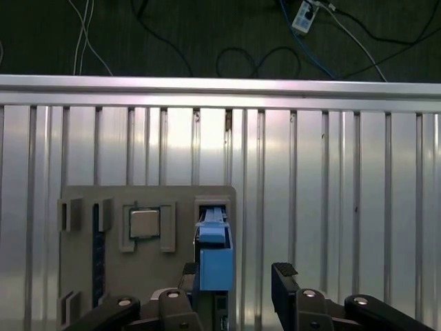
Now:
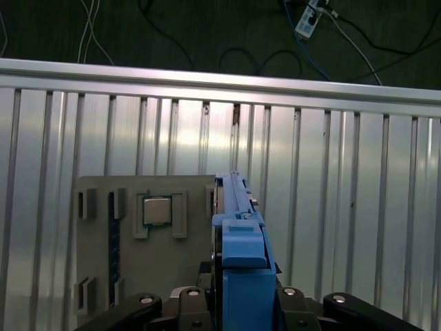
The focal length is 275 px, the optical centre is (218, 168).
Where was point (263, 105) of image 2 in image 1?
[256, 109]
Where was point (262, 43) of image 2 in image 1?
[259, 41]
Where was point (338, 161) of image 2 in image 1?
[339, 164]
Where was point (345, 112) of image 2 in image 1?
[344, 112]
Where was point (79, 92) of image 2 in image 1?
[64, 105]
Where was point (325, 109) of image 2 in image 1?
[322, 110]
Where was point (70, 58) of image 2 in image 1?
[66, 68]
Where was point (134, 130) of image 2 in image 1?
[123, 141]
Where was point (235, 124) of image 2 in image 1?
[228, 130]
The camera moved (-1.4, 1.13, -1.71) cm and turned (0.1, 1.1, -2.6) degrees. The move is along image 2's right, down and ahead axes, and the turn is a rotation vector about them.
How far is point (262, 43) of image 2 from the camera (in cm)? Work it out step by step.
Match in image 1: (259, 41)
Lens distortion: small
Corrected for the turn = (259, 41) rotated by (-0.1, -1.1, 2.6) degrees = (259, 44)
Shift in x = 259 − 262 = -3 px, too small to triangulate
Depth by eye ≈ 121.0 cm
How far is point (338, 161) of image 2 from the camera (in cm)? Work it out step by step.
Match in image 1: (339, 164)
Lens distortion: small
Corrected for the turn = (339, 164) rotated by (-0.1, -1.1, 2.6) degrees = (333, 170)
Shift in y = 170 − 161 = 9 px, too small to triangulate
Depth by eye ≈ 36.1 cm
